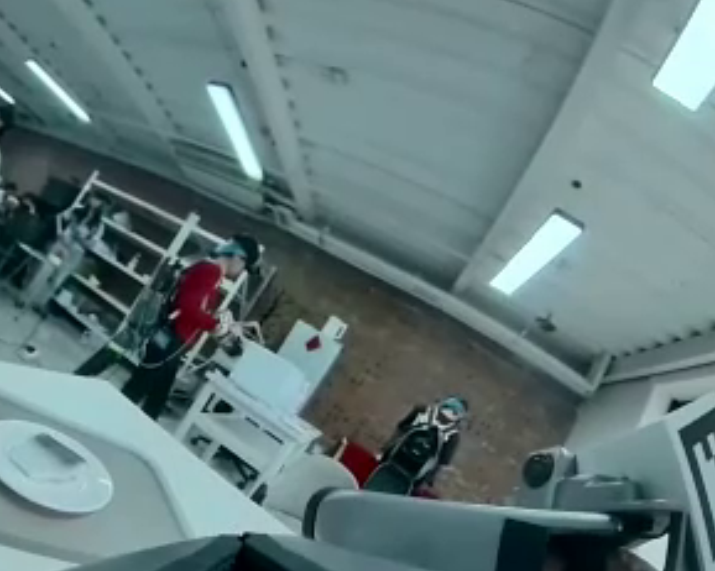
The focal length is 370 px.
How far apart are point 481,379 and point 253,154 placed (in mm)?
3349

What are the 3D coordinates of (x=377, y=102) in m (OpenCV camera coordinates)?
(0.187, -1.326, 2.721)

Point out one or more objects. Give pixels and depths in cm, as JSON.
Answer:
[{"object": "plate", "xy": [48, 465], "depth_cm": 26.2}]

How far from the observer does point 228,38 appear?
256.8 centimetres

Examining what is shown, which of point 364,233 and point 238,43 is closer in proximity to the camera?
point 238,43

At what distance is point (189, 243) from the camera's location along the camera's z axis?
4257mm

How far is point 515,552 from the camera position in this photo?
0.346ft

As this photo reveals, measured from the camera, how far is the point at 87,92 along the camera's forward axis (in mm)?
4035

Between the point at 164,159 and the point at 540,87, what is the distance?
14.521ft

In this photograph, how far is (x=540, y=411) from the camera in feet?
13.516

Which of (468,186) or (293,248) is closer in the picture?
(468,186)

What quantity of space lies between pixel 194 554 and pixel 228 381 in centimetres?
194.5

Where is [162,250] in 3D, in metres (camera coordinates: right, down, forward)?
(-2.278, -0.475, 4.054)

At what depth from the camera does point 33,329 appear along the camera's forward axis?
2.631m

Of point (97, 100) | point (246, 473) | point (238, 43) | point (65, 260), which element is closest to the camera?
point (238, 43)

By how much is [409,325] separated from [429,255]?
2.623 ft

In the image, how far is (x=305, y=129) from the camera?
3.361m

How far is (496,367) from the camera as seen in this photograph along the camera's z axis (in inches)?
167.79
